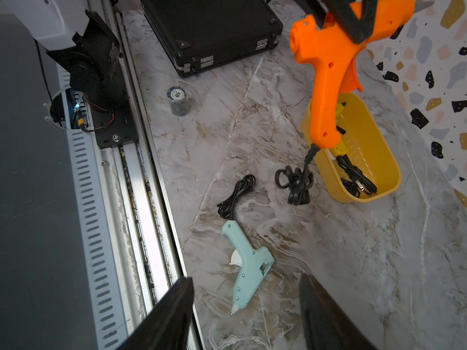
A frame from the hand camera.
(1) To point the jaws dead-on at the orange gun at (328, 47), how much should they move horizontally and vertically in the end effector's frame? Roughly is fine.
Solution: right: 3 inches, up: 4 inches
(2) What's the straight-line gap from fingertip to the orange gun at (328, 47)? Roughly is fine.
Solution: approximately 7 inches
